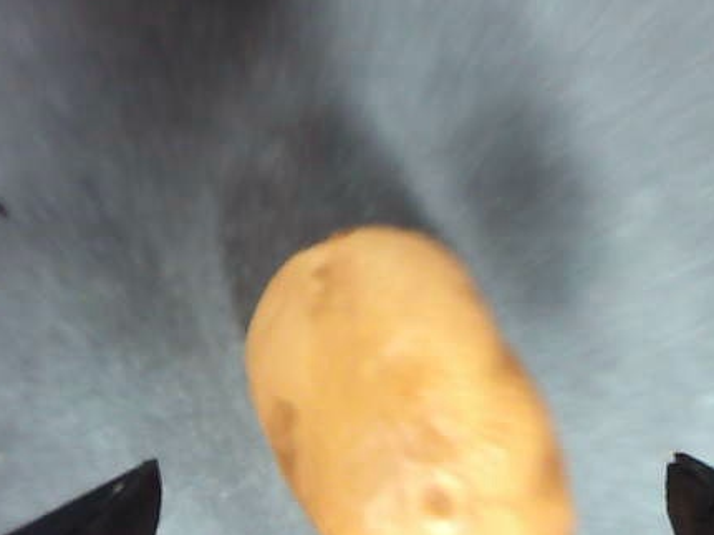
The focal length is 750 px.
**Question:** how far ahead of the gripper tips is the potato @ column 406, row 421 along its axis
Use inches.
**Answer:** 0.5 in

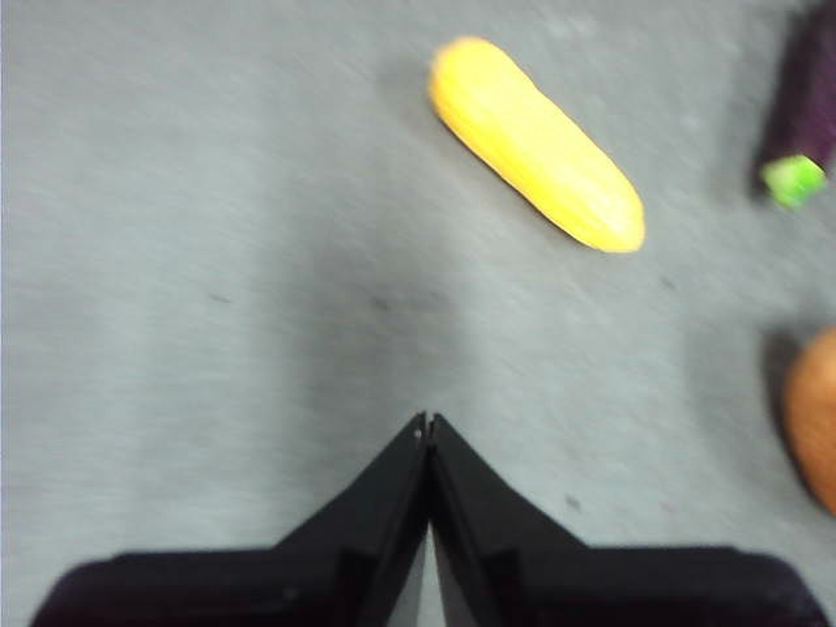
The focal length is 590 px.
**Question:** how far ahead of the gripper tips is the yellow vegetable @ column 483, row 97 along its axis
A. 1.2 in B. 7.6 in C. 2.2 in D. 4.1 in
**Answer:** B

